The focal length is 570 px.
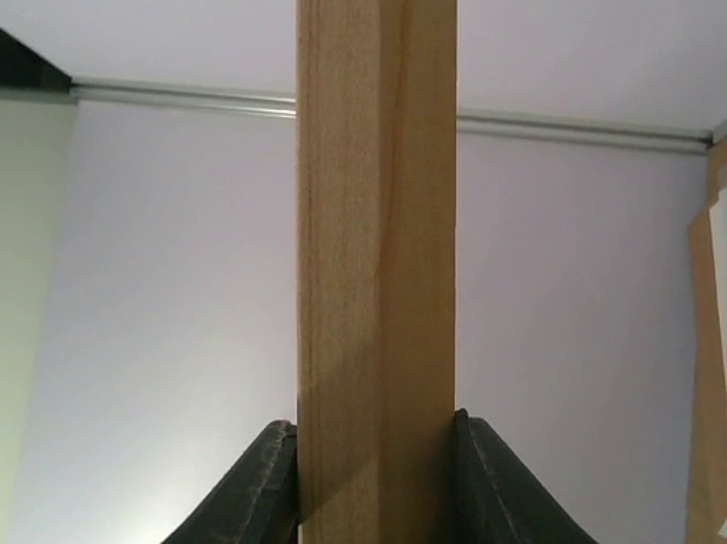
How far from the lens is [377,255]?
0.249ft

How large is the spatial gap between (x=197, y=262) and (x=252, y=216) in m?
0.10

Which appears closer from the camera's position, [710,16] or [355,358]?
[355,358]

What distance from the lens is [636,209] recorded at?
2.562ft

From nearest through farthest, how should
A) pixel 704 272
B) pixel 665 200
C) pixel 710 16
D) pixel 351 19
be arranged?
pixel 351 19 < pixel 710 16 < pixel 704 272 < pixel 665 200

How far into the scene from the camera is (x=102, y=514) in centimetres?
79.3

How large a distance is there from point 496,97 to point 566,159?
153 mm

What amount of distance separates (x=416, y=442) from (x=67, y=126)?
3.052ft

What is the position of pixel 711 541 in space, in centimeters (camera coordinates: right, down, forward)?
(39.2, 30.4, 63.0)

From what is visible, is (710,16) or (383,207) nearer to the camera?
(383,207)

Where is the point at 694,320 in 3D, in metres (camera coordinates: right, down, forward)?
(0.450, 0.066, 0.758)

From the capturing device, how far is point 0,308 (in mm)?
834

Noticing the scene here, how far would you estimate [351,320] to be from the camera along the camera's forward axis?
0.08m

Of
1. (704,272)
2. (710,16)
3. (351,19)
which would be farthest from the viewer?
(704,272)

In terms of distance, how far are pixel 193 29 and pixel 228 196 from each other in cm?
24.5

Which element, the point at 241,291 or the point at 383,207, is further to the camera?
the point at 241,291

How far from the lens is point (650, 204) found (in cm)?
77.9

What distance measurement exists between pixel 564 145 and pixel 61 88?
0.84 metres

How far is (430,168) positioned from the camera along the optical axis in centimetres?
7.9

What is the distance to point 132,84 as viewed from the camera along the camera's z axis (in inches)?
32.71

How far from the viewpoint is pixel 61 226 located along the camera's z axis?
2.748 feet

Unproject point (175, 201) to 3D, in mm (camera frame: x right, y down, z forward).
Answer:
(-272, -102, 825)

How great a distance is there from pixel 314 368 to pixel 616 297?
2.561 ft
